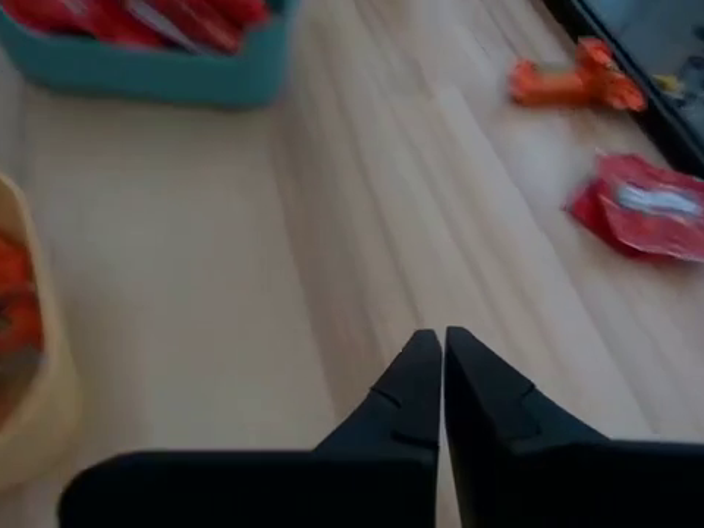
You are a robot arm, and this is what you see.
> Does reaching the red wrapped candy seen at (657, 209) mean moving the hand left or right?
right
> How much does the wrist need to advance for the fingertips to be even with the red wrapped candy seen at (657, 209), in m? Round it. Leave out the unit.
0.18
